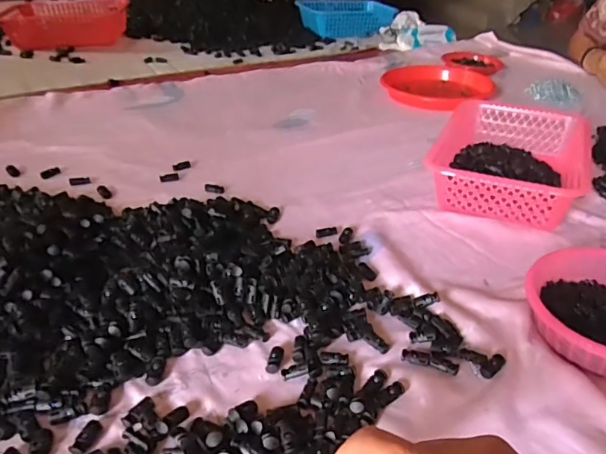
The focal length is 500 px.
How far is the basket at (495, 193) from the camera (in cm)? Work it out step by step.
Opposite edges: (424, 163), (592, 163)
Actual size ≈ 26.3 cm
Size in the image = 592 - 424 = 168 px
Distance from the camera = focal length * actual size / size in the image = 500 * 26.3 / 168 = 78.3 cm
